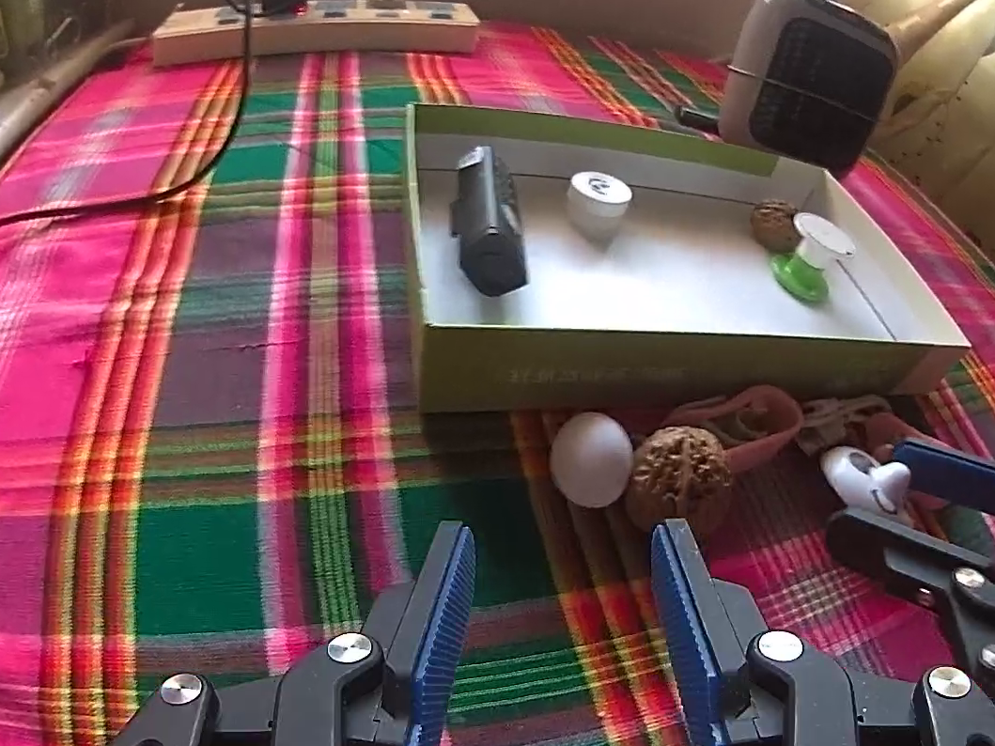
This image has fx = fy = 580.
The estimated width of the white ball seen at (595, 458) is 0.9 inches.
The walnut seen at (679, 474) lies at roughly 5.7 inches from the camera.
